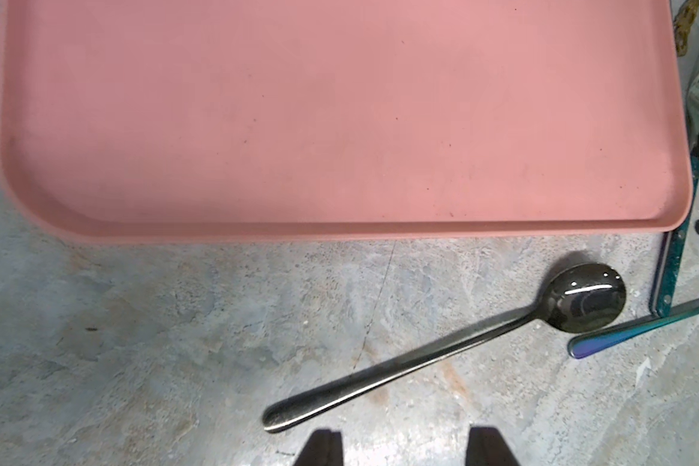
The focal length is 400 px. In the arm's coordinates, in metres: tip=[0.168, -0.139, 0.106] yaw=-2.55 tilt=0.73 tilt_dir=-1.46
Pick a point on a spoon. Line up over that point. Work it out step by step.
Spoon: at (429, 358)
Spot straight below the gripper: (325, 366)
Gap right in the picture ~ 0.051 m
Gap up in the picture ~ -0.001 m
Picture right, in the arm's axes = (cos(yaw), sin(yaw)) = (cos(-2.55), sin(-2.55)) = (-0.830, -0.558)
Picture up, in the arm's axes = (-sin(yaw), cos(yaw)) = (0.558, -0.830)
Move = gap right * picture right + gap up * picture up = 0.051 * (-0.830, -0.558) + (-0.001) * (0.558, -0.830) = (-0.043, -0.028) m
New position = tip + move = (0.168, -0.139) + (-0.043, -0.028) = (0.125, -0.167) m
Distance to move = sqrt((-0.043)**2 + (-0.028)**2) = 0.051 m
Lined up before the move (within 0.02 m)? 0.051 >= 0.02, so no
